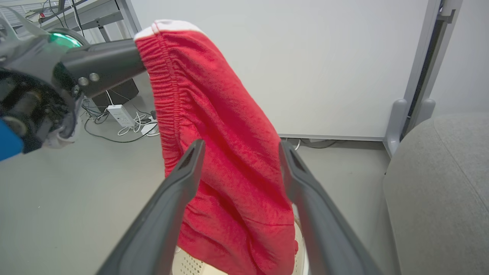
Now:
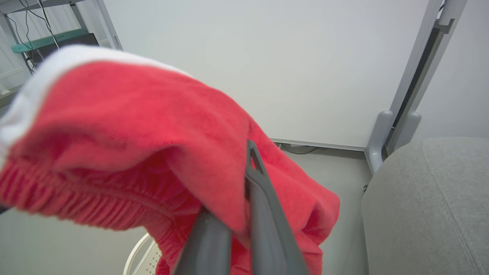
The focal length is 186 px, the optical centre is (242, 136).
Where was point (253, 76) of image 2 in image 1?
[271, 77]
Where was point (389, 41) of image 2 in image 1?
[396, 35]
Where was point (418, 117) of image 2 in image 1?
[432, 104]
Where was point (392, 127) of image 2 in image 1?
[408, 117]
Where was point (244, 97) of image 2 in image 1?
[264, 96]
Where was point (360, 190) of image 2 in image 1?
[381, 178]
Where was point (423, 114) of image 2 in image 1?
[436, 101]
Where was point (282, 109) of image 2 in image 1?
[300, 105]
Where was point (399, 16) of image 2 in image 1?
[403, 11]
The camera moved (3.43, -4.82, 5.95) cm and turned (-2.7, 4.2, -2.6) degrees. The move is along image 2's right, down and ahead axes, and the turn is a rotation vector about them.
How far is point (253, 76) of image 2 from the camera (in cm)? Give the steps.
Same point in image 1: (271, 77)
Lens distortion: small
Without the rotation = (271, 77) rotated by (2.7, -4.2, 2.6) degrees = (260, 69)
Shift in x = 260 − 253 = 7 px, too small to triangulate
Depth by eye ≈ 62.9 cm
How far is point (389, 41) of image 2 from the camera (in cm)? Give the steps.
Same point in image 1: (396, 35)
Lens distortion: too large to triangulate
Depth by eye ≈ 46.1 cm
